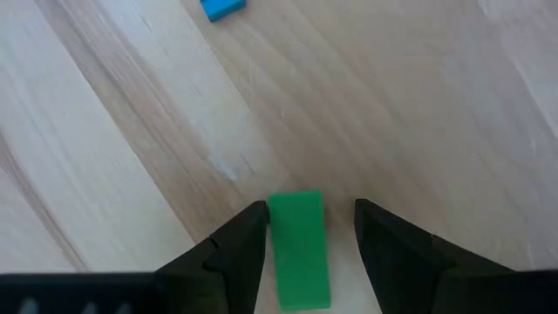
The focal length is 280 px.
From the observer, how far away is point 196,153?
3.61 inches

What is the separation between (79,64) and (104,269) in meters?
0.07

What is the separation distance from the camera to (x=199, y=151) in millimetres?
92

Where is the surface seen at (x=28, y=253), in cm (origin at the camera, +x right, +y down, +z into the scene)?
(-8.7, 3.2, 9.6)

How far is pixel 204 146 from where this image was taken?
9.2 cm

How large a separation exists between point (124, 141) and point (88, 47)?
1.27 inches

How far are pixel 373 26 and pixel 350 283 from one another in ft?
0.28

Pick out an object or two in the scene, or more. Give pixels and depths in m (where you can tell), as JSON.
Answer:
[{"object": "small green eraser", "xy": [297, 249], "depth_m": 0.092}, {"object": "blue binder clip", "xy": [221, 9]}]

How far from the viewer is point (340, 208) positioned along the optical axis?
0.09 m

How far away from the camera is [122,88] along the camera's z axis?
9.1 cm

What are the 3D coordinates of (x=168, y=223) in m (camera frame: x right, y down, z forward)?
(-0.038, 0.021, 0.094)

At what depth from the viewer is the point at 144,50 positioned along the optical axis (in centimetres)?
9.0

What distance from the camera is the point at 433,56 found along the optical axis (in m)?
0.09

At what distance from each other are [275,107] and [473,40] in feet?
0.22

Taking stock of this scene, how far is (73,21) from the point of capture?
90 millimetres
